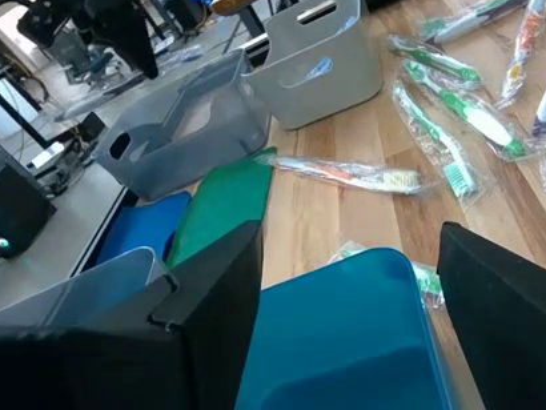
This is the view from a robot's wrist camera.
If something struck the green toothbrush at (476, 112) on its left as seen in the photo, would the green toothbrush at (476, 112) move toward the edge or the middle of the frame?
The edge.

Would cropping away the right half of this picture keep the green toothbrush at (476, 112) in view?
No.

